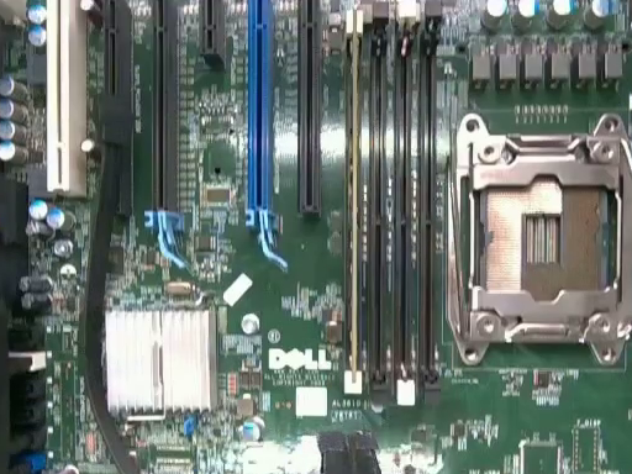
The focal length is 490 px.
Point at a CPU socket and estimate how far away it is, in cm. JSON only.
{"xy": [542, 212], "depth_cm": 19.9}
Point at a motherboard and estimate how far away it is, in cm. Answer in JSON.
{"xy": [384, 233], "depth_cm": 20.4}
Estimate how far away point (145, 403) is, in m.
0.205
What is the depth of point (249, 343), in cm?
21.0
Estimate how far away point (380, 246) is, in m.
0.204
